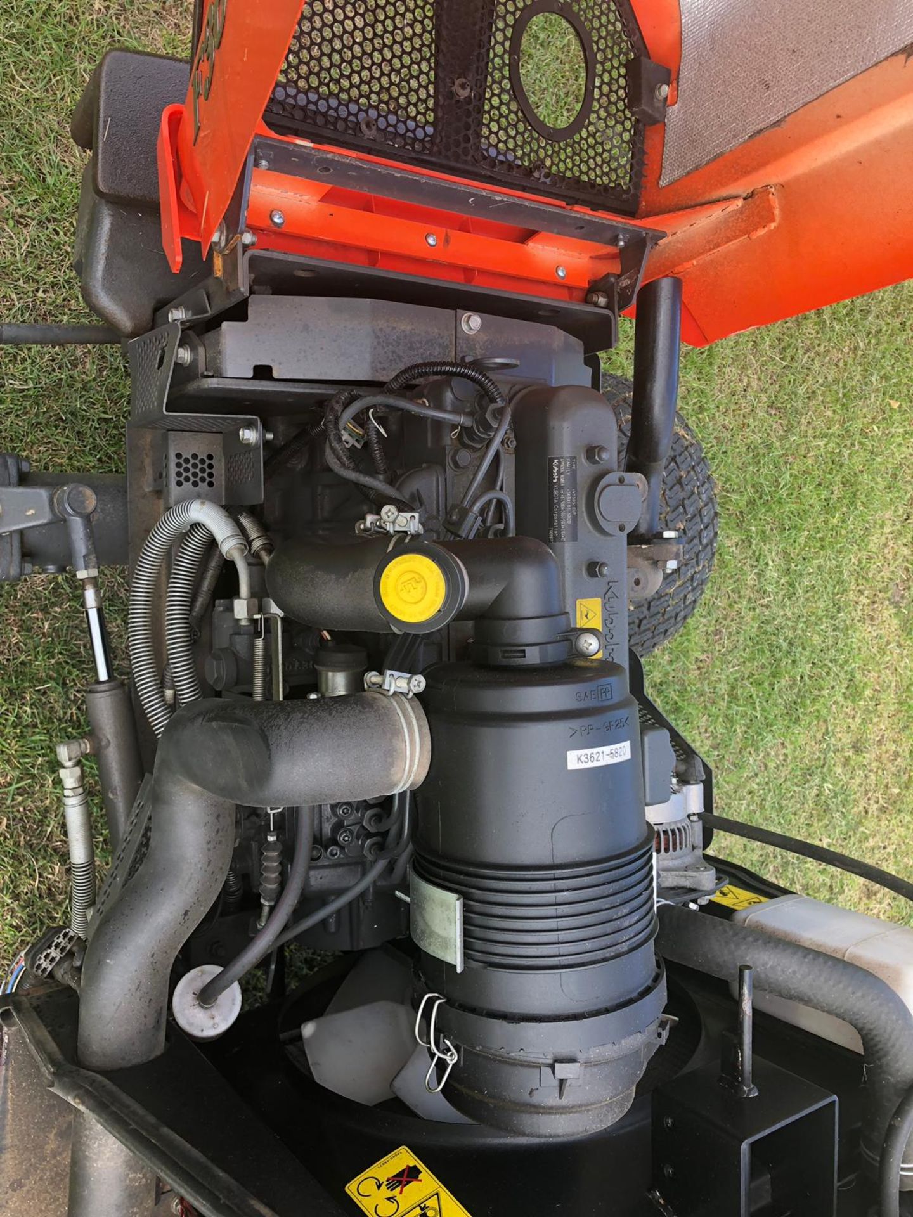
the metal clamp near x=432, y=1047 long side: 6.5 centimeters
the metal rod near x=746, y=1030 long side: 9.0 centimeters
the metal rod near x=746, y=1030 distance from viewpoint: 97.4 centimeters
